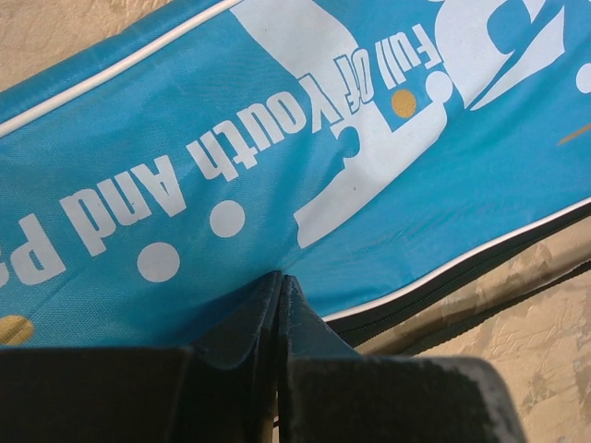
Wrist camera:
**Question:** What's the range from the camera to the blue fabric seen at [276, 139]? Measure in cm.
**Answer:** ~13.3 cm

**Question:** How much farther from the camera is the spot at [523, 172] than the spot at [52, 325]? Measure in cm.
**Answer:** ~8.5 cm

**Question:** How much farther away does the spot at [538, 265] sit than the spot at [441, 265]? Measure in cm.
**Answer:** ~4.2 cm

